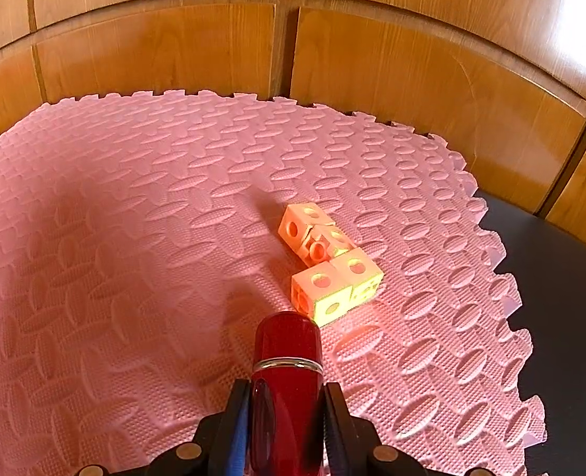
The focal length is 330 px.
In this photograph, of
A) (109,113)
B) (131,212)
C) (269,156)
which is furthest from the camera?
(109,113)

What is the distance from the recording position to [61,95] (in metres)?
0.373

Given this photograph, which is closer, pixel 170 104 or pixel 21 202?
pixel 21 202

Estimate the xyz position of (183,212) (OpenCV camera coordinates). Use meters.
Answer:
(-0.067, -0.017, 0.193)

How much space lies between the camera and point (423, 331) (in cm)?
15.1

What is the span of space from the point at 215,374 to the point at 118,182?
16.6 cm

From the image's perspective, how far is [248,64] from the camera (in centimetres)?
33.9

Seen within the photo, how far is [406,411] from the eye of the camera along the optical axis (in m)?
0.119

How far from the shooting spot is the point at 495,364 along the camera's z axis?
14.1 cm

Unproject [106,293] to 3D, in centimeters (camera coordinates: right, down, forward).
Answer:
(-9.5, 2.4, 14.4)

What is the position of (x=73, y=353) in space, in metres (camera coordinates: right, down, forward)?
(-0.102, 0.048, 0.118)

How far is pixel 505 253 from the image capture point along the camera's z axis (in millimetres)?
212

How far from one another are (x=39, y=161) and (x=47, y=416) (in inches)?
9.80

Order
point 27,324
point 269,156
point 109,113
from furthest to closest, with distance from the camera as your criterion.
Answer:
point 109,113, point 269,156, point 27,324

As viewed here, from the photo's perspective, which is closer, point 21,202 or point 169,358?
point 169,358

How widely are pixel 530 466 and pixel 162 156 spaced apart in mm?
316

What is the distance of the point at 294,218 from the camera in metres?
0.167

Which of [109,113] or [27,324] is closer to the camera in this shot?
[27,324]

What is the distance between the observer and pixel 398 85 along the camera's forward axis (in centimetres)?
32.5

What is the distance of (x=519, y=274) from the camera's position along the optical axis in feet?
0.678

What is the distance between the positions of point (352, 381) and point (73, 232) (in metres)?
0.185

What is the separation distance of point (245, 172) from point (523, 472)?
0.252 m

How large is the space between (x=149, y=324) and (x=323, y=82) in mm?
317
